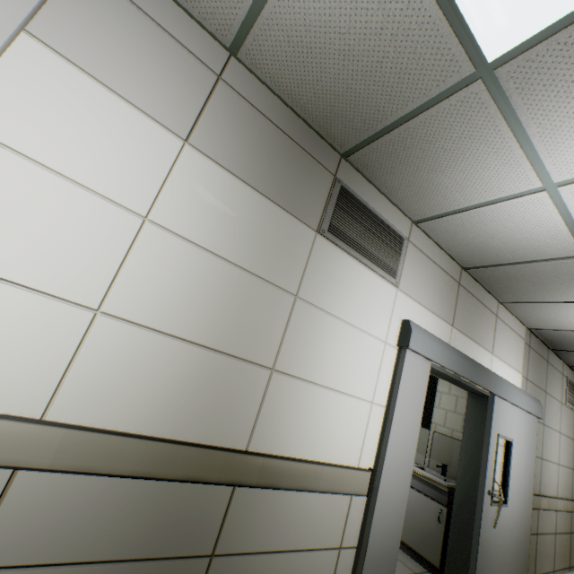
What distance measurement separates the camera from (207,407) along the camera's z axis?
1.56 meters

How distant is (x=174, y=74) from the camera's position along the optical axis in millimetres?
1571

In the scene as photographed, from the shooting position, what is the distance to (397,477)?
2281 millimetres

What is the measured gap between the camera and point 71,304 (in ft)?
4.13

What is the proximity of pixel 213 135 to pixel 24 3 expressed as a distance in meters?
0.88

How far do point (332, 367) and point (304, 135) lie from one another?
1681 millimetres

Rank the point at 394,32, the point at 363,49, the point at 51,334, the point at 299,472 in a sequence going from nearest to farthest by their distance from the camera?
the point at 51,334 < the point at 394,32 < the point at 363,49 < the point at 299,472

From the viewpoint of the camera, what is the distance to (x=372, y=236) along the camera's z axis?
2400mm

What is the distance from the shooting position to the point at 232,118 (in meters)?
1.75

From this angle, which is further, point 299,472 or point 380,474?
point 380,474

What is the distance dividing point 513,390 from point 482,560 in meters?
1.81

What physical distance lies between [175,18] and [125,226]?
1.22 metres

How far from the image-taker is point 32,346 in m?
1.18

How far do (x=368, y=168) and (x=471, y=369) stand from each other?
229cm

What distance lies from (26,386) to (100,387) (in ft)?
0.84

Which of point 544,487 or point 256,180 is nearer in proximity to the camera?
point 256,180

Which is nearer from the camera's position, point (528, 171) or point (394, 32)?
point (394, 32)

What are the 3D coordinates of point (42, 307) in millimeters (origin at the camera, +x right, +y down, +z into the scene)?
(-1026, 85, 1205)

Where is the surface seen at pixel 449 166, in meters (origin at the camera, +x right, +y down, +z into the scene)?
(1.14, -0.85, 2.01)

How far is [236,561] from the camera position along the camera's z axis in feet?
5.25

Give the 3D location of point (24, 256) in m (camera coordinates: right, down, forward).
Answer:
(-1.08, -0.13, 1.18)

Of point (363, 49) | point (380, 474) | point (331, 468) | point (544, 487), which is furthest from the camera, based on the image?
point (544, 487)

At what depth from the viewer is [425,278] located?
2824 millimetres
